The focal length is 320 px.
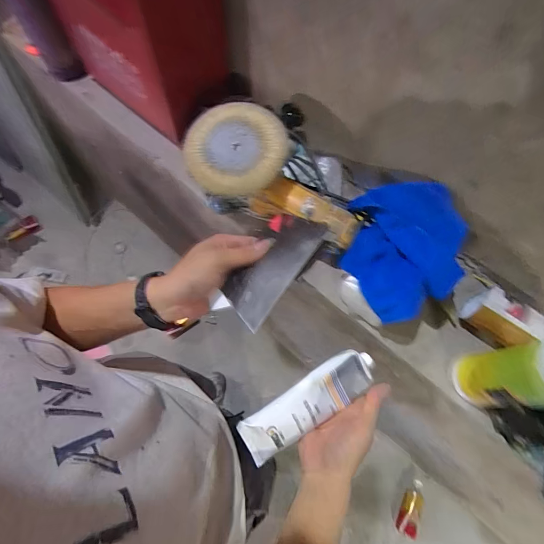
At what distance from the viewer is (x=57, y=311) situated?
0.372 m

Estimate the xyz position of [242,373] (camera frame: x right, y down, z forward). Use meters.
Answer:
(-0.120, 0.419, 1.329)

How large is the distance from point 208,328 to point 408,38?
3.890ft

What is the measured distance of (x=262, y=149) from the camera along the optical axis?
1.733ft

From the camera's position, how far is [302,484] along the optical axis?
1.208ft

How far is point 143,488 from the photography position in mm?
258

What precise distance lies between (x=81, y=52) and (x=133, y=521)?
31.58 inches

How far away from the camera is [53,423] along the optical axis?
0.228 m

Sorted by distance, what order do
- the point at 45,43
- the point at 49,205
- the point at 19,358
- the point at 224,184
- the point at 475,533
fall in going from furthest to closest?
the point at 49,205
the point at 475,533
the point at 45,43
the point at 224,184
the point at 19,358

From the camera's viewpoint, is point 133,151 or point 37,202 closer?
point 133,151

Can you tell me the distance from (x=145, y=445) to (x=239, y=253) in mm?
205

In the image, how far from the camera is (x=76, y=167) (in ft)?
4.017

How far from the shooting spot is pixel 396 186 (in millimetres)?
560

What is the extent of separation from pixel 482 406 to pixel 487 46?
52.7 centimetres

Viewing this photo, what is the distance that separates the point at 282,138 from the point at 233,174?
0.327 ft

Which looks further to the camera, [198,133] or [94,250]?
[94,250]

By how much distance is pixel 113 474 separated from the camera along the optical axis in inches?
9.45

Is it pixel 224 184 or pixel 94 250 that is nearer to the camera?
pixel 224 184

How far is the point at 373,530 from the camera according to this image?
1173 millimetres

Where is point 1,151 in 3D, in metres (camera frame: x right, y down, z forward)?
(-1.183, -0.528, 1.401)

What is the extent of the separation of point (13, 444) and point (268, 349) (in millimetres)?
1194

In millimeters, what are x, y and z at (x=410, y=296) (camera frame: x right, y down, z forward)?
(229, 41, 528)

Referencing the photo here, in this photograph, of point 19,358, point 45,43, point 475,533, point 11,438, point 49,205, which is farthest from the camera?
point 49,205
